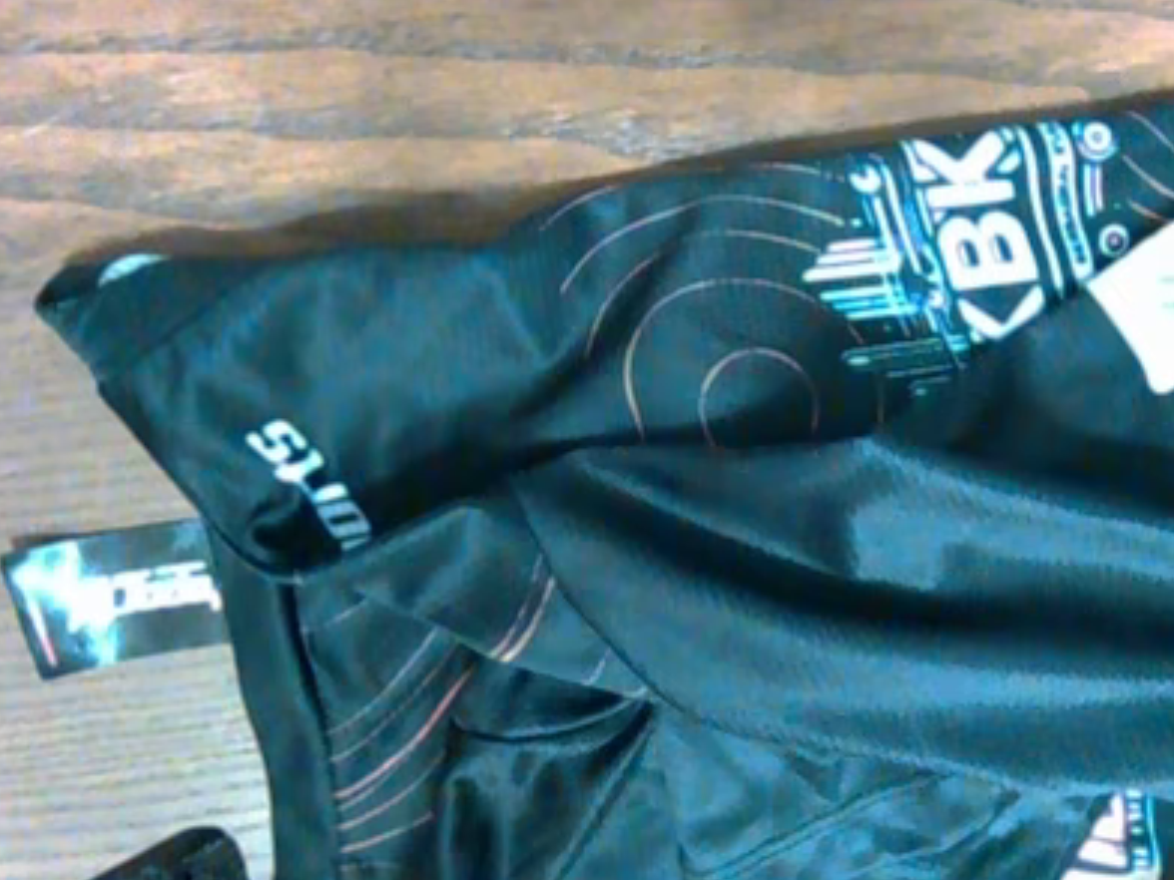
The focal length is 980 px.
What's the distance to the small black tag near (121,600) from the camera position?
Roughly 21.9 centimetres.
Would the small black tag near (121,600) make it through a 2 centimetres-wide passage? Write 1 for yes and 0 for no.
0
